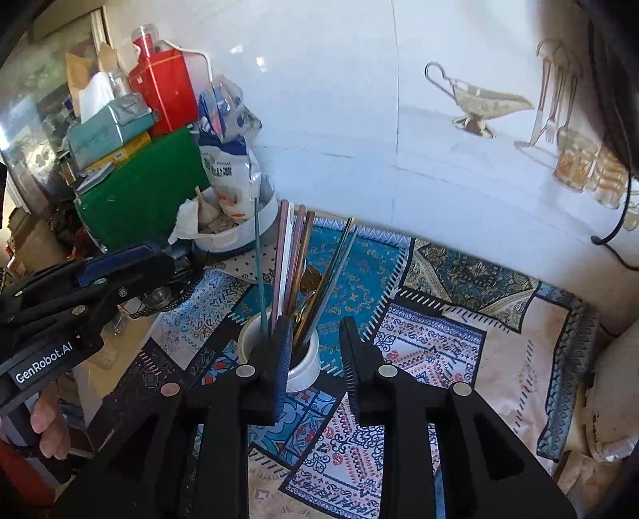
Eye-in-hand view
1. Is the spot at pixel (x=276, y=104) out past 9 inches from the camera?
yes
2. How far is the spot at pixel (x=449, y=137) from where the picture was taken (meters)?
0.243 meters
